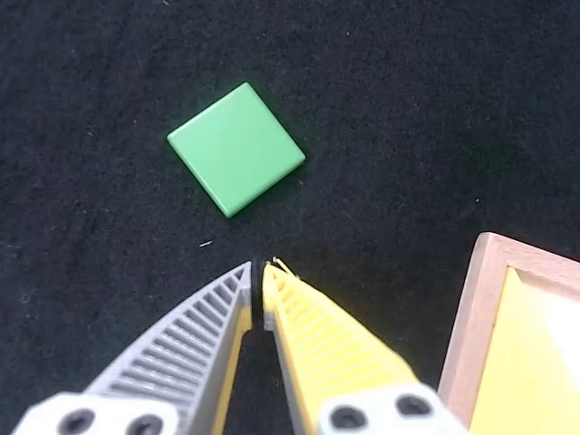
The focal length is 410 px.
Width of the green square please.
35 millimetres

Work out how far the green square @ column 236, row 149 is from the black cloth @ column 109, row 72.
55 millimetres

